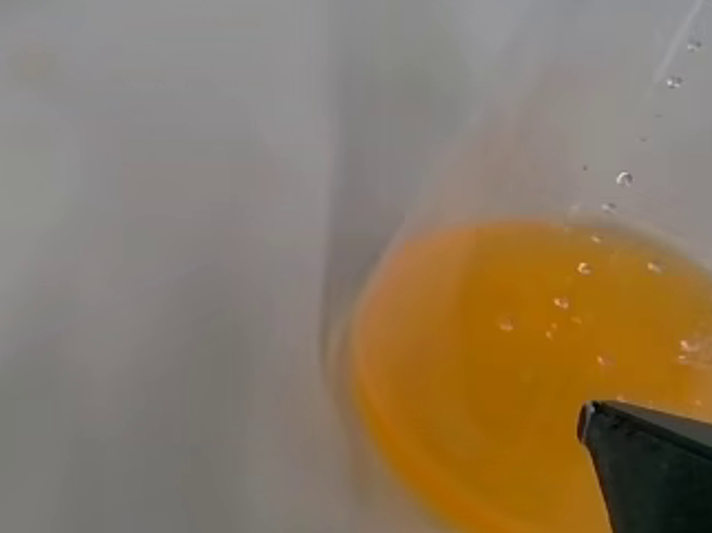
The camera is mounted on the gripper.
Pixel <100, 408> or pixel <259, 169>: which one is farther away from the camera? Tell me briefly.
The more distant is pixel <259, 169>.

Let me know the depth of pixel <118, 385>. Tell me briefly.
18.0 cm, roughly.

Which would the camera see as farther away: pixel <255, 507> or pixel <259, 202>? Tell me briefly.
Pixel <259, 202>, by depth.

